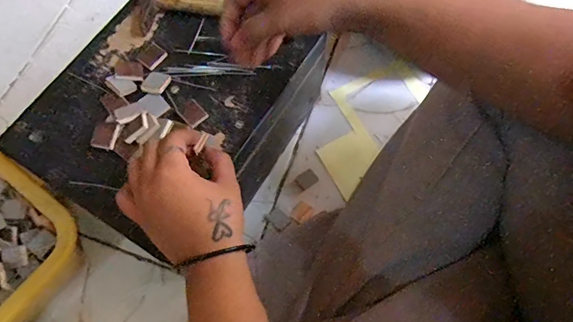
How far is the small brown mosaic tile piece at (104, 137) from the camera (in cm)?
36.7
